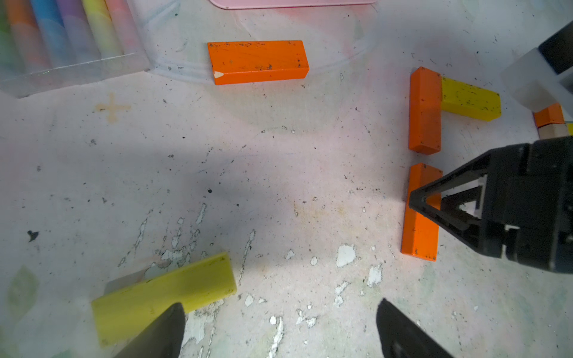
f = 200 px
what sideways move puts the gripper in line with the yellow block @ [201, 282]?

Left: 5.5 cm

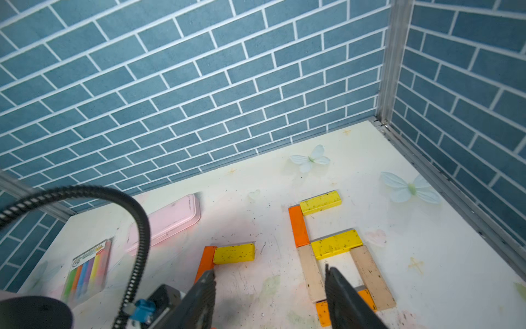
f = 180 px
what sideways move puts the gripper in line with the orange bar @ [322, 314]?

Right: 8.9 cm

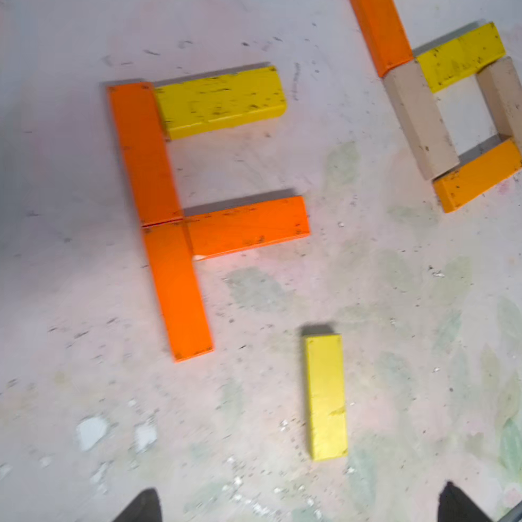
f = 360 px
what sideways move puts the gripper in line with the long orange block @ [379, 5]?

Right: 6.5 cm

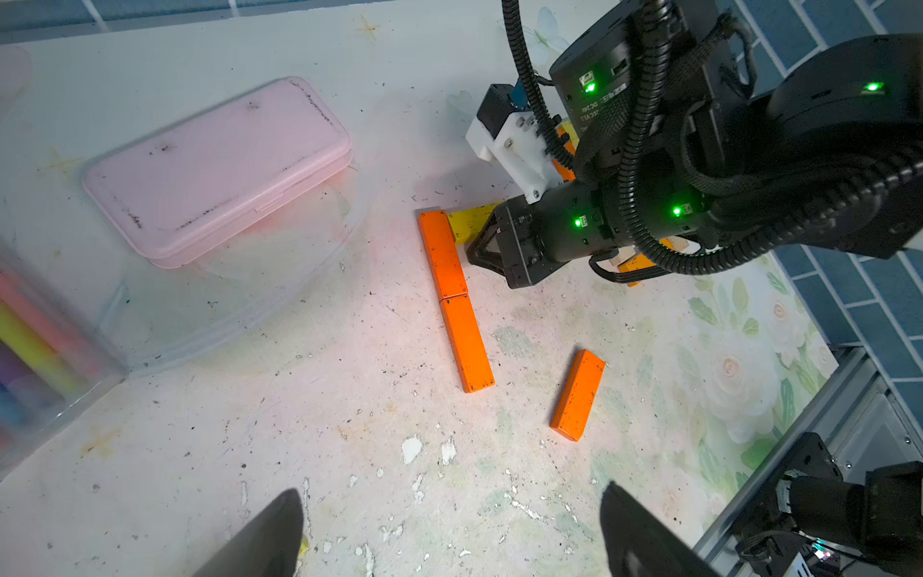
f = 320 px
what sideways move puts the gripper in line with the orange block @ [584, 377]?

Right: 14.3 cm

